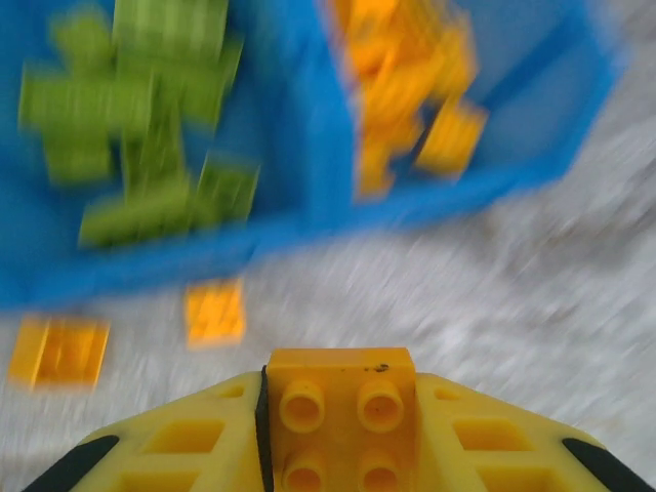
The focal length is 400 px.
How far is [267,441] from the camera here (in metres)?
0.077

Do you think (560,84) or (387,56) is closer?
(560,84)

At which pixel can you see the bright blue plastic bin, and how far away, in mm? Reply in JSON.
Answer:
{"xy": [322, 144], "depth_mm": 165}

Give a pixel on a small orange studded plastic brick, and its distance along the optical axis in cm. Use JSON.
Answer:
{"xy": [342, 374], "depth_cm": 8.3}

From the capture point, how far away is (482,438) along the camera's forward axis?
0.231 ft

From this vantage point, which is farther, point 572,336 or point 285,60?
point 572,336

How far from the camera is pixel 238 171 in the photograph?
0.234m

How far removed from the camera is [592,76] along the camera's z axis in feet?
0.660

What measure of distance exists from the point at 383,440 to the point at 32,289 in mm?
169

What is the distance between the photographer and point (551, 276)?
291mm

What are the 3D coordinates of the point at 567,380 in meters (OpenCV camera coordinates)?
(0.162, 0.093, 0.275)

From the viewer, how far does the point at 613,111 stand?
339 millimetres

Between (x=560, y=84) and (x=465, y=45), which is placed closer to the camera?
(x=560, y=84)

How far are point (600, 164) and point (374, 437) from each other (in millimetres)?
335

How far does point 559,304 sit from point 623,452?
10.6 cm

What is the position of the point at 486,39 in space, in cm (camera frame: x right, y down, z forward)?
(10.2, -13.8, 26.5)

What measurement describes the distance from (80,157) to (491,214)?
0.268m

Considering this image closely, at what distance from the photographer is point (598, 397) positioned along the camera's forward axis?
0.277 metres

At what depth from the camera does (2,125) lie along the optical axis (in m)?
0.191
